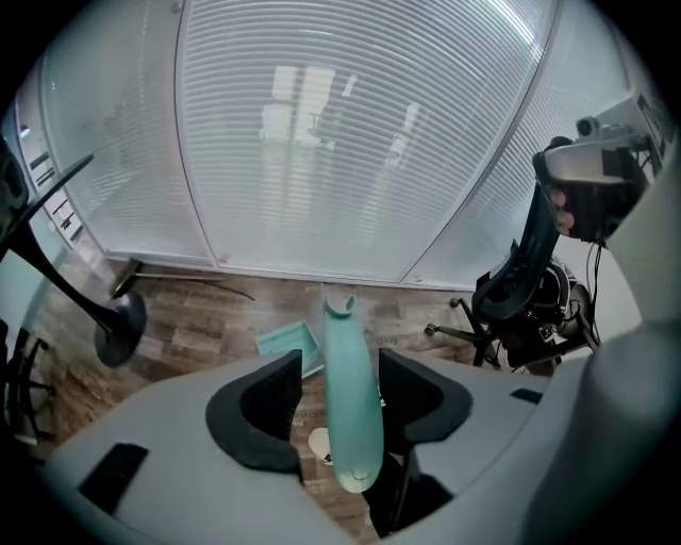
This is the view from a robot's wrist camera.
**Question:** is the spot at (434, 345) further away than 50cm from cam
Yes or no?
**Answer:** Yes.

**Question:** In the actual world, the spot located at (284, 343) is how far from the spot at (434, 345)? Reply in plain English.
**Answer:** It's about 85.0cm.

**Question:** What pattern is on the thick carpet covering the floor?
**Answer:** There's no carpet; the floor is wood-look planks.

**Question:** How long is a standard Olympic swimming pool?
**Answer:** An Olympic swimming pool is 50 metres long.

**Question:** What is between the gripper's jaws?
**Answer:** A long teal handle.

**Question:** distance from camera to the spot located at (284, 343)? Reply in plain English.
**Answer:** I'd estimate 66.6cm.

**Question:** Which is nearest the camera out of the spot at (277, 215) and the spot at (256, 131)? Reply in plain English.
**Answer:** The spot at (256, 131), it seems.

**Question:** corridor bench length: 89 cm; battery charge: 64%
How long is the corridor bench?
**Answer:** 89 cm.

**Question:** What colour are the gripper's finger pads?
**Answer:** Black.

